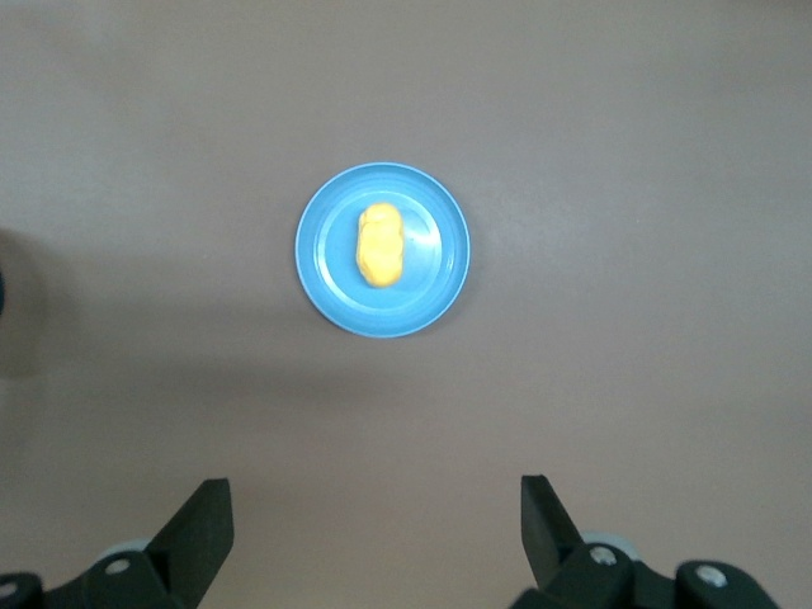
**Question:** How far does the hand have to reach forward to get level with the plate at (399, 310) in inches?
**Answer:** ~16.2 inches

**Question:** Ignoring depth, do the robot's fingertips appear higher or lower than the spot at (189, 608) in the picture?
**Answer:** higher

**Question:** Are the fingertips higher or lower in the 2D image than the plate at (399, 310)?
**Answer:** lower

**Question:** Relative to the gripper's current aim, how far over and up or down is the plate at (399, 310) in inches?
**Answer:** right: 0.1 inches, up: 0.3 inches

